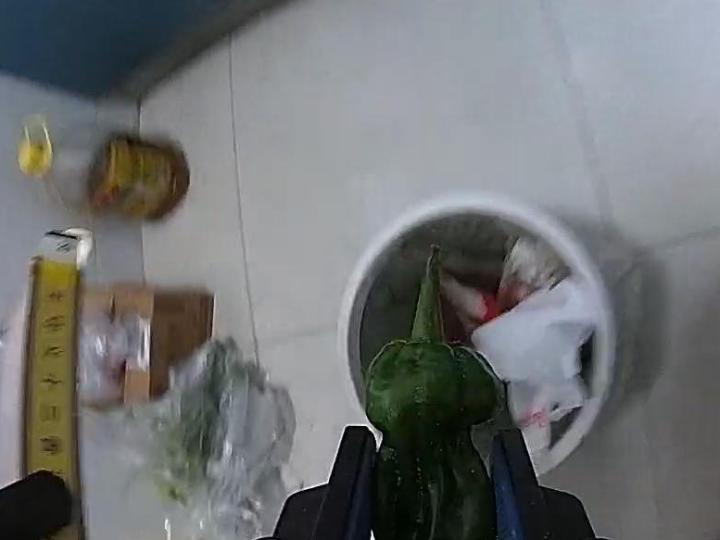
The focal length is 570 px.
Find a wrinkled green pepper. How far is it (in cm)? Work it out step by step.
Location: (427, 390)
Edges: (377, 474), (486, 474)
Span in pixels = 486 - 377 = 109 px
True span ≈ 2.1 cm
Depth = focal length × true span / span in pixels = 570 × 2.1 / 109 = 11.0 cm
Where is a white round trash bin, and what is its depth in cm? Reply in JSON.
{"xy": [473, 227], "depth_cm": 50.3}
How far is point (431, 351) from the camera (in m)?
0.118
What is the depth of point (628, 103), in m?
0.632
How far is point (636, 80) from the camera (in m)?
0.627
